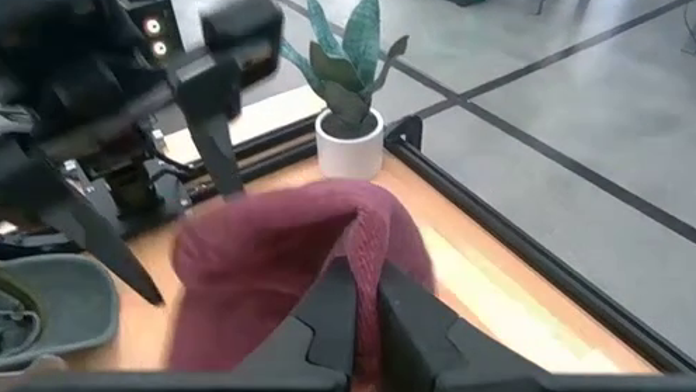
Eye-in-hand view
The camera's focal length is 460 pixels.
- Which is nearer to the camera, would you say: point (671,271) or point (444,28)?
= point (671,271)
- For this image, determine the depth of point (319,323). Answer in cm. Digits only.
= 7.1
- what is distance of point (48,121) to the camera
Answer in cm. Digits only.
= 18.8
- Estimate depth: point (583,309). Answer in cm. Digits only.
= 49.8
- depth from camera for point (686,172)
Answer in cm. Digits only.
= 195.3
